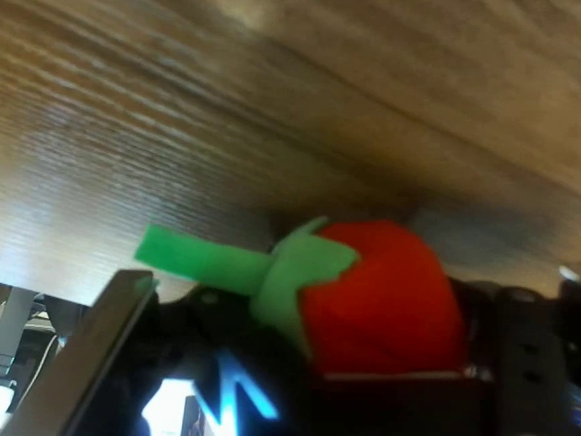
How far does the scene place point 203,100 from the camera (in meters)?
0.104

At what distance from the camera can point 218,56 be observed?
0.308 feet

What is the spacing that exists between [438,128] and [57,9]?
0.260 feet

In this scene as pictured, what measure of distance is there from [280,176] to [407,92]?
38 millimetres

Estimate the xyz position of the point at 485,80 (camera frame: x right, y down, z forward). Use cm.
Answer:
(3.7, -2.6, 9.7)

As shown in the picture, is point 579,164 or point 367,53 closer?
point 367,53

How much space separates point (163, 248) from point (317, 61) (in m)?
0.064

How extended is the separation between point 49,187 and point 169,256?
1.62 inches

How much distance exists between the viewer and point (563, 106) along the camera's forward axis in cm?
10.2

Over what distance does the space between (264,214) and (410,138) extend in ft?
0.154

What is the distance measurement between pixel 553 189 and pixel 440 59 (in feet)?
0.170

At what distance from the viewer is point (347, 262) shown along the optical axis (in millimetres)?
118

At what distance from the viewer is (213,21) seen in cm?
8.7

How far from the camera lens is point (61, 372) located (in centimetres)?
9.2

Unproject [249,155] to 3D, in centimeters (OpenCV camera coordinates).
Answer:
(-1.0, -1.5, 11.8)

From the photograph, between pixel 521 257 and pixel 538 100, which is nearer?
pixel 538 100

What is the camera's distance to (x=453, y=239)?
0.475 feet

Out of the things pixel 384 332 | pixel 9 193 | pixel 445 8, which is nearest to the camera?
pixel 445 8

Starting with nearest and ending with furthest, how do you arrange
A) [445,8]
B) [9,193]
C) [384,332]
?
[445,8]
[384,332]
[9,193]

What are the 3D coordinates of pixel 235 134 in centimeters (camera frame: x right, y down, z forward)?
(-1.3, -1.9, 11.2)

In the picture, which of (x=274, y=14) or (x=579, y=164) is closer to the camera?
(x=274, y=14)

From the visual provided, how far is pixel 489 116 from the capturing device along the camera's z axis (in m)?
0.105

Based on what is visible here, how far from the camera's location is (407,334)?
0.112 meters
